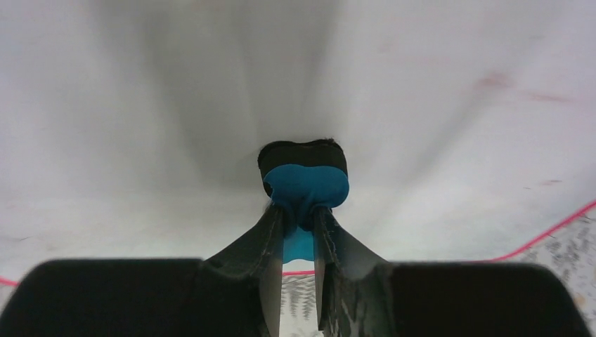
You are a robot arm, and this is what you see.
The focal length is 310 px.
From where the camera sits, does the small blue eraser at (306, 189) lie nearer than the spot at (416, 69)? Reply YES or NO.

NO

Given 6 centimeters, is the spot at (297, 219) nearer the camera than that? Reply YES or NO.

NO

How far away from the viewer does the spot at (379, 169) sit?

The spot at (379, 169) has a depth from the camera of 0.143 meters.

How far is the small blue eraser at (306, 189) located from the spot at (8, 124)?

The segment joining the small blue eraser at (306, 189) and the spot at (8, 124) has a length of 0.117 meters.

